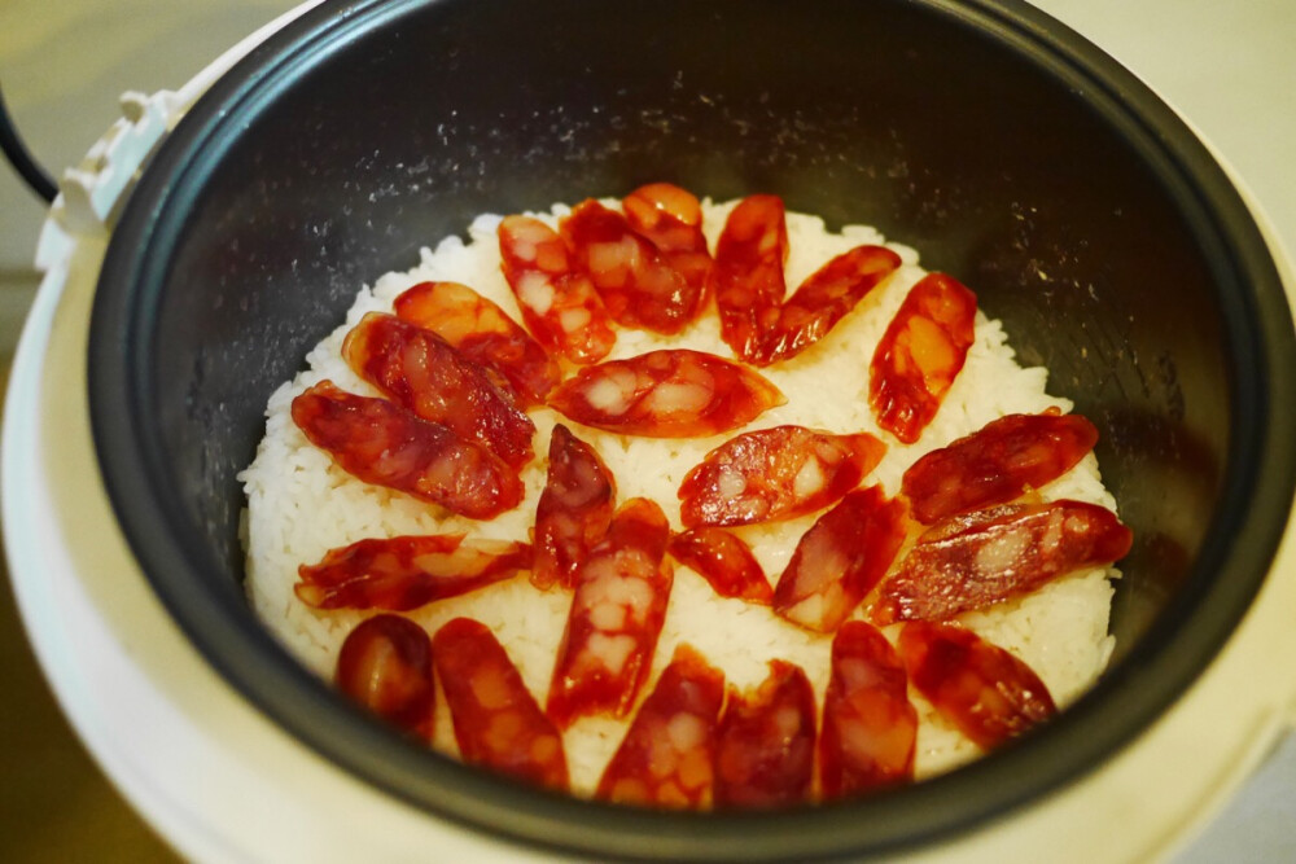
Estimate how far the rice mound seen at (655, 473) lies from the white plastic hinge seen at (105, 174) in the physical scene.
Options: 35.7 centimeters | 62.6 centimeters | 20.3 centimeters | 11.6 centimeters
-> 11.6 centimeters
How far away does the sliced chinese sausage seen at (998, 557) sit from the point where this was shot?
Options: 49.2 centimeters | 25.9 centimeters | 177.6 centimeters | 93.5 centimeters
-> 25.9 centimeters
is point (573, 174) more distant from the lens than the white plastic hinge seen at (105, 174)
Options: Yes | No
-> Yes
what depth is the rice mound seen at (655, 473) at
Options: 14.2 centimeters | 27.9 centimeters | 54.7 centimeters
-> 27.9 centimeters
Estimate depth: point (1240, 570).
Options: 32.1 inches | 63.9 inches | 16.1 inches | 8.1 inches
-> 8.1 inches
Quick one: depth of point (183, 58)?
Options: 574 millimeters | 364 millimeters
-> 364 millimeters
